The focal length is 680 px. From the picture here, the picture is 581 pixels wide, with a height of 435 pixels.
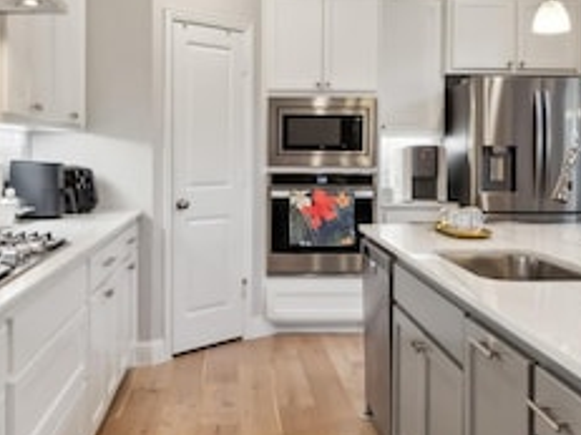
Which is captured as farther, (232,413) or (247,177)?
(247,177)

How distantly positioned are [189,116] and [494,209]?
2.15 m

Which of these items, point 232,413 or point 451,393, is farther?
point 232,413

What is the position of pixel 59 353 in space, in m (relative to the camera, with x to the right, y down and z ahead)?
(-0.73, 0.42, 2.14)

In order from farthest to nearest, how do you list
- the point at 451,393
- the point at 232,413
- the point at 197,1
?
the point at 197,1 > the point at 232,413 > the point at 451,393

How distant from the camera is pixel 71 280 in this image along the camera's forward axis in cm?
231

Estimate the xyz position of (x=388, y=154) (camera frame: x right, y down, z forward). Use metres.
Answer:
(0.72, -0.49, 5.12)

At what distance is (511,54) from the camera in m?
4.93

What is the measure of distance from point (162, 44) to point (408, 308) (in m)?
2.39

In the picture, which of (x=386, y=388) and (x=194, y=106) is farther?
(x=194, y=106)

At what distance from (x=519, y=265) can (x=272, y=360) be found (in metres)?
2.00

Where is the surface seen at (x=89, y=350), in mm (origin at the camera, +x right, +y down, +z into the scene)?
(-779, 501, 2616)

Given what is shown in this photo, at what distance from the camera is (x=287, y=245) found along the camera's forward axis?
4.63 m

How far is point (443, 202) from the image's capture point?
492cm

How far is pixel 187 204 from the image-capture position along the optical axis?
415 centimetres

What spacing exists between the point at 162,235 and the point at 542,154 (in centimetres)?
258

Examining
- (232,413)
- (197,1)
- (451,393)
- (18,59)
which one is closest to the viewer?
(451,393)

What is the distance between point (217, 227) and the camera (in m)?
4.38

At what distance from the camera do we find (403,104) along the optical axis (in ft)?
16.3

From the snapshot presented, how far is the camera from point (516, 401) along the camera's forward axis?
4.91ft

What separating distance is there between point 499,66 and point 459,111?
0.51 m

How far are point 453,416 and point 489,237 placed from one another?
42.8 inches

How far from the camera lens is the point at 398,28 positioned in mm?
4924
